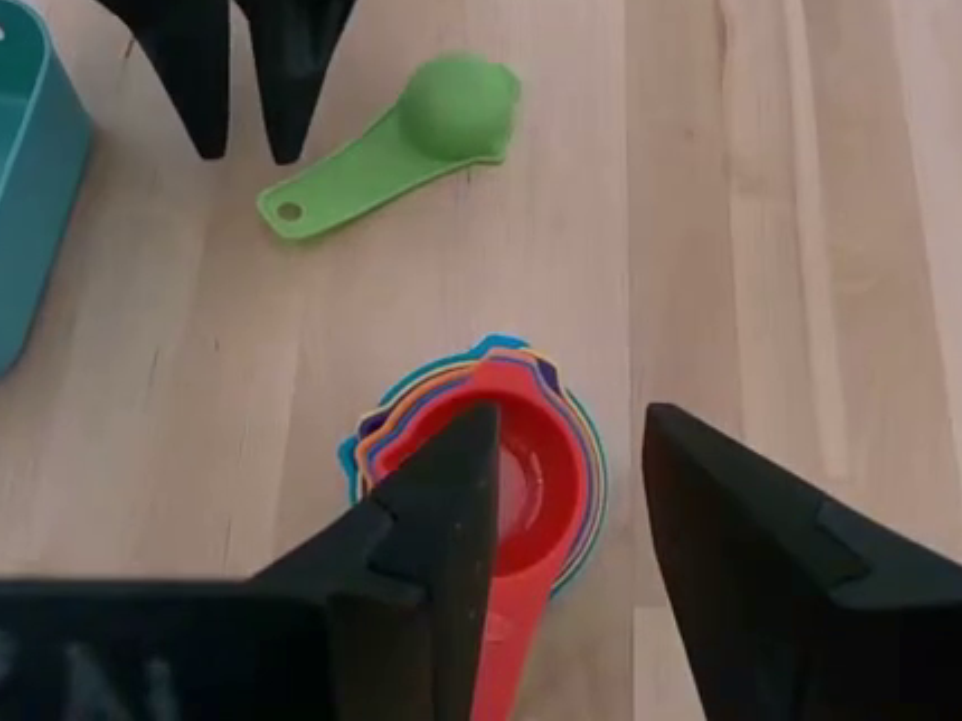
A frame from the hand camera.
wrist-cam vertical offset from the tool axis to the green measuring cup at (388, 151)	up by 0.4 inches
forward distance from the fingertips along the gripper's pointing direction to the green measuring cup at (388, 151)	9.4 inches
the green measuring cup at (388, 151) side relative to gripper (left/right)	left
